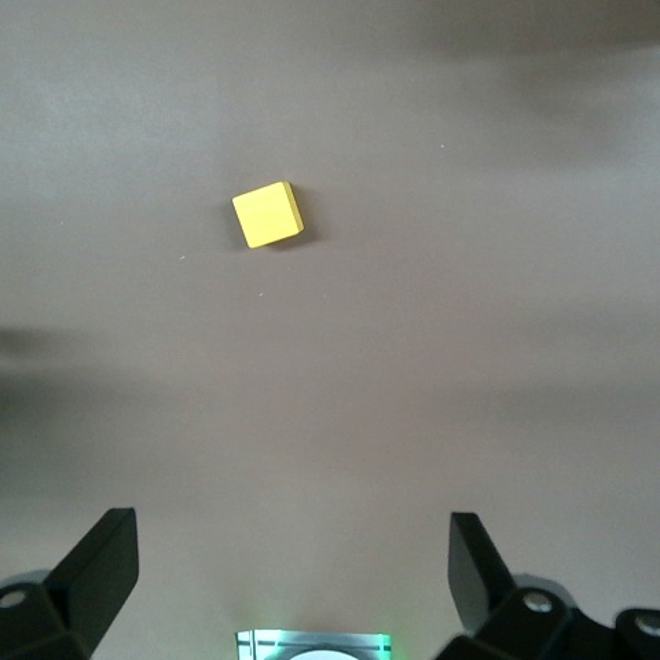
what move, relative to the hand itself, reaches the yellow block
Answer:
To get to the yellow block: 47mm left, 134mm up and 347mm forward.
